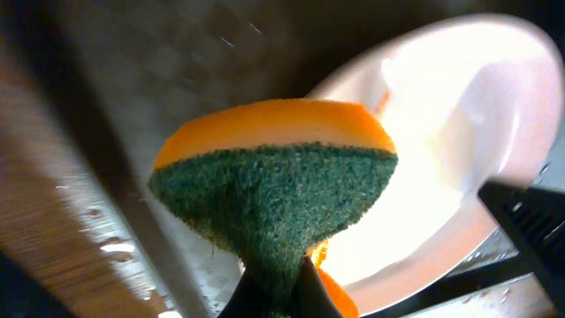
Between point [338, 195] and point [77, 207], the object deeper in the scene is point [77, 207].
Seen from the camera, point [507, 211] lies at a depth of 7.4 in.
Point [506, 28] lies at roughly 5.5 in from the camera.
